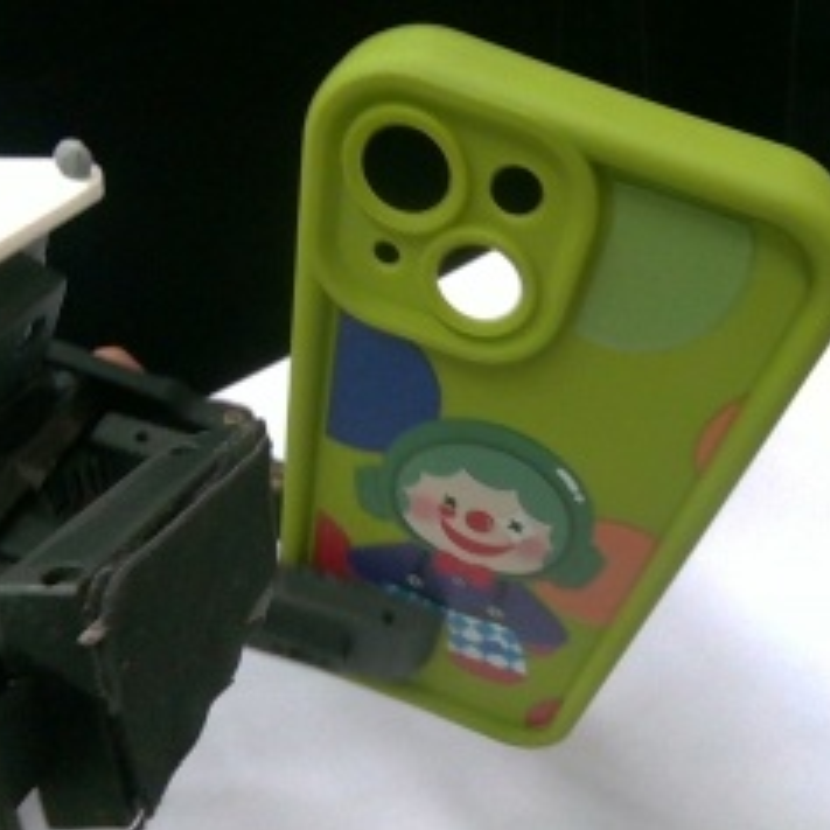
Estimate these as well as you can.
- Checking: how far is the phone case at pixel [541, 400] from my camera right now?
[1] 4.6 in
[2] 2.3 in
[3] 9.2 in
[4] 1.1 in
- 1
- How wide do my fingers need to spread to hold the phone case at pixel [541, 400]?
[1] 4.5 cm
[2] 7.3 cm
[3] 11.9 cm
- 2
